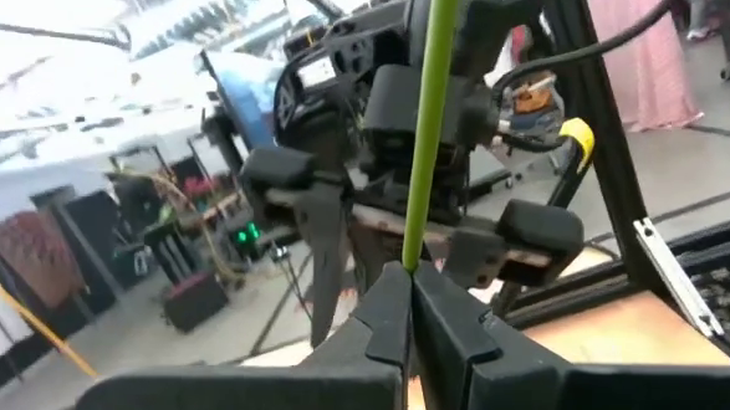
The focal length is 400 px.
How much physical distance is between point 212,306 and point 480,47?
4062mm

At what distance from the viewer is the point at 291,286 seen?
3772 mm

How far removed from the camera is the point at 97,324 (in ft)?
15.41

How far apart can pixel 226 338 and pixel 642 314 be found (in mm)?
3276

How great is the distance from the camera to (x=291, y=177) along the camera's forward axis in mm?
227

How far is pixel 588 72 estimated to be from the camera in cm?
47.6

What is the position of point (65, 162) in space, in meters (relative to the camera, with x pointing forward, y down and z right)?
(4.440, -0.464, -3.253)

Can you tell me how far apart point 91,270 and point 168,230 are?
1.29 meters

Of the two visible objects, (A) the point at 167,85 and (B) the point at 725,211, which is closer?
(B) the point at 725,211

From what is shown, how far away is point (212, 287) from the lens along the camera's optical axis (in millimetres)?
3834

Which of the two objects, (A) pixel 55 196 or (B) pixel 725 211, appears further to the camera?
(A) pixel 55 196

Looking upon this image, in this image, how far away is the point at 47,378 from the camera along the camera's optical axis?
412.9 centimetres

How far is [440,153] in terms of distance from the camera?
0.654ft

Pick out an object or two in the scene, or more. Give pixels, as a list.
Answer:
- green stem (428, 124)

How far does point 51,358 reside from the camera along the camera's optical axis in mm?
4634

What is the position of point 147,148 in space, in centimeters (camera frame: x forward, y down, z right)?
(473.1, -65.3, -251.8)

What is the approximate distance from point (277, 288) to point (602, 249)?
3478 mm

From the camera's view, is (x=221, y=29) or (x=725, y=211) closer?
(x=725, y=211)
